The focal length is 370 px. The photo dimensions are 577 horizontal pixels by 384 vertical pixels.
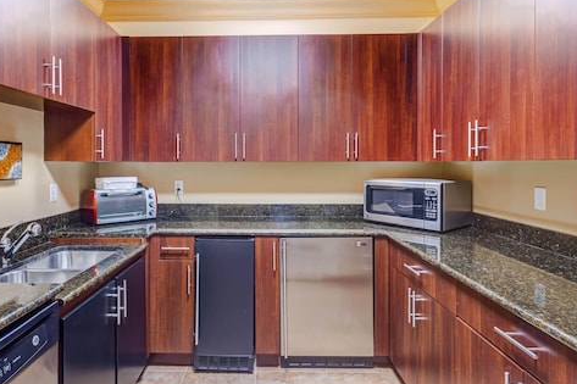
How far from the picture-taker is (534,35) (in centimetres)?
150

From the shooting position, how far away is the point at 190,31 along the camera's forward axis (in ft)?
9.29

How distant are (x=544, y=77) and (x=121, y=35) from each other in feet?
8.39

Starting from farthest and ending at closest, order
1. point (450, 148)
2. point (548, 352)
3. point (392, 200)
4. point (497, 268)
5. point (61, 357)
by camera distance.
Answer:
1. point (392, 200)
2. point (450, 148)
3. point (497, 268)
4. point (61, 357)
5. point (548, 352)

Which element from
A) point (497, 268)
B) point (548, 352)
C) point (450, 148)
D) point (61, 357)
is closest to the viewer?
point (548, 352)

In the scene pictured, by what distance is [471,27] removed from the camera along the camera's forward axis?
196 centimetres

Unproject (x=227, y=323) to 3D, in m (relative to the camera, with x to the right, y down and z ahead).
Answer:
(-0.41, 0.85, 2.45)

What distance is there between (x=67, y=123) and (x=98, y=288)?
3.83 feet

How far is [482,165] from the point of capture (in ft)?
8.52

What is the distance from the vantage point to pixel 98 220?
8.26ft

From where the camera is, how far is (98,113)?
2.25 meters

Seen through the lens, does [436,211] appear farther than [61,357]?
Yes

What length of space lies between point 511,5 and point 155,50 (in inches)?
84.5

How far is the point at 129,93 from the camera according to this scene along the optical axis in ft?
8.45

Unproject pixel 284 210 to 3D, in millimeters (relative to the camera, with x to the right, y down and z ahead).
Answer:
(-40, 140, 3016)

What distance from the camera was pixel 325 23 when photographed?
9.52 ft

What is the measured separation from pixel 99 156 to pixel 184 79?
81 centimetres

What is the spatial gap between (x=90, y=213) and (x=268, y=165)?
54.2 inches

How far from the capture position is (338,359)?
2.57 meters

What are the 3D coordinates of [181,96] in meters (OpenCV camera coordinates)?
(-0.78, -0.69, 2.60)

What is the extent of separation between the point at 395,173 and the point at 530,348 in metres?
1.93

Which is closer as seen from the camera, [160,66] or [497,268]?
[497,268]

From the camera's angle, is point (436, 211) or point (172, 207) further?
point (172, 207)
